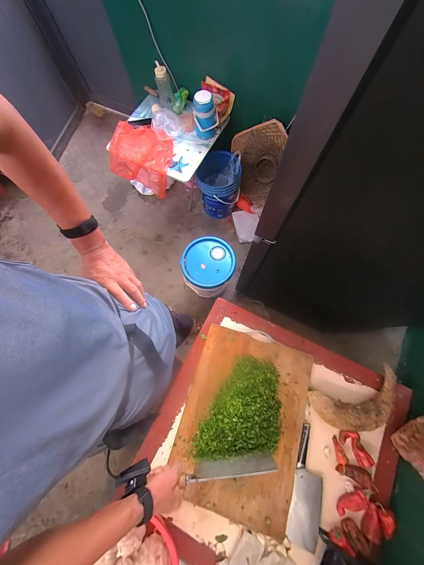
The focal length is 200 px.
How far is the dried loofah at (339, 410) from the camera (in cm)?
61.4
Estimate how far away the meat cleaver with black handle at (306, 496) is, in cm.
58.5
